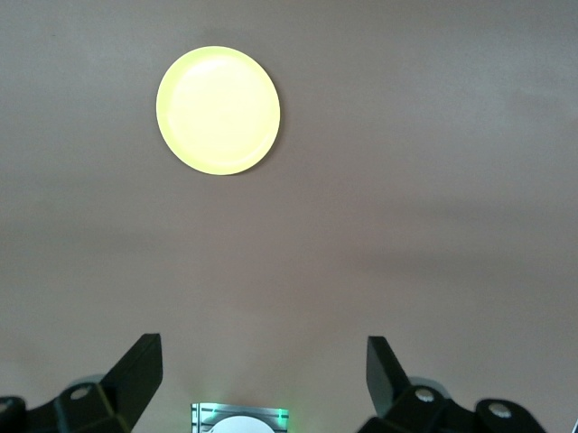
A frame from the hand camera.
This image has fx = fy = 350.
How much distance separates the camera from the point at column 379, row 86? 52.0 cm.
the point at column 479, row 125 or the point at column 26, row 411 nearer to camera The point at column 26, row 411.
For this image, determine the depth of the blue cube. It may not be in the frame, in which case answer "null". null
